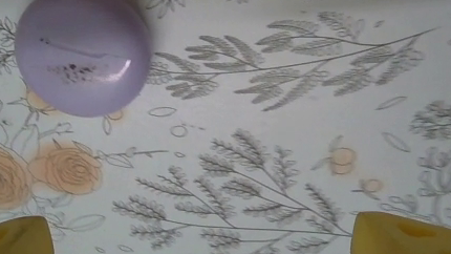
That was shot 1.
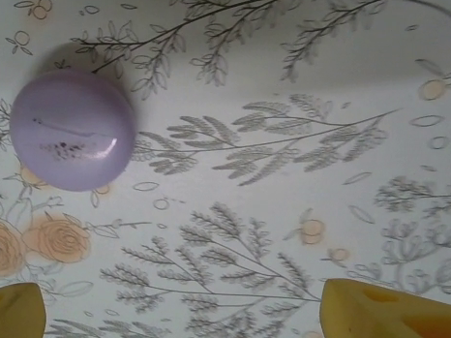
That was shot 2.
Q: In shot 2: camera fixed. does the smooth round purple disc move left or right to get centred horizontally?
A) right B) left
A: A
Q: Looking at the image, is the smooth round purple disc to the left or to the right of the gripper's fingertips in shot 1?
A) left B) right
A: A
